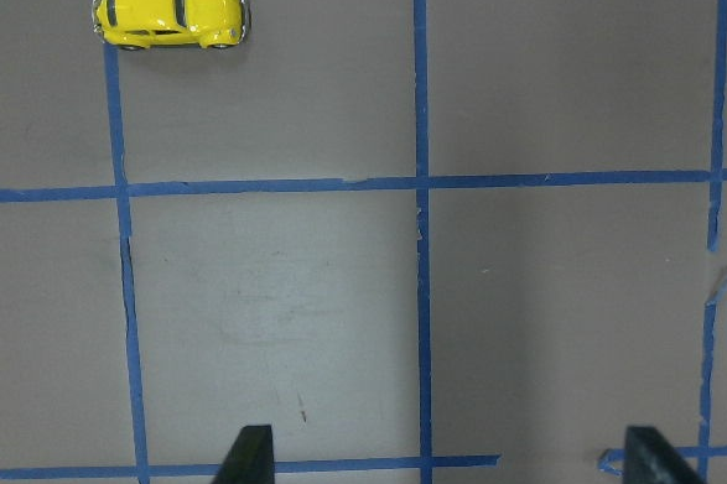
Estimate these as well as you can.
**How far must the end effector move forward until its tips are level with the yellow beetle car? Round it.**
Still 28 centimeters.

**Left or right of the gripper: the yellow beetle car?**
Left, that's it.

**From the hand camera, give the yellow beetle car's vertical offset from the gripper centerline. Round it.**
A correction of 19 centimeters up.

